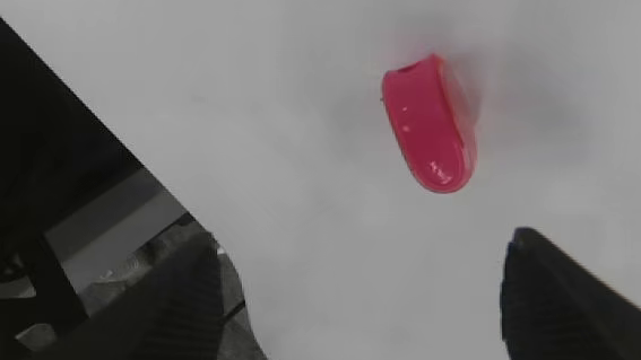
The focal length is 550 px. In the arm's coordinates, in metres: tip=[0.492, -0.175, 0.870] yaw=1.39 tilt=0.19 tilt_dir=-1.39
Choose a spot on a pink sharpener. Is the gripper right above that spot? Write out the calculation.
Pink sharpener: pixel (427, 111)
Spot straight below the gripper: (384, 136)
Offset right in the picture ≈ 0.013 m
Offset up in the picture ≈ 0.008 m
Picture right, in the arm's axes = (cos(yaw), sin(yaw)) = (cos(1.39), sin(1.39)) = (0.180, 0.984)
Picture up, in the arm's axes = (-sin(yaw), cos(yaw)) = (-0.984, 0.180)
Move = offset right * picture right + offset up * picture up = 0.013 * (0.180, 0.984) + 0.008 * (-0.984, 0.180) = (-0.006, 0.014) m
New position = tip + move = (0.492, -0.175) + (-0.006, 0.014) = (0.486, -0.161) m
Length of the move = sqrt((-0.006)^2 + 0.014^2) = 0.015 m
Lined up (within 0.02 m)? 0.015 < 0.02, so yes
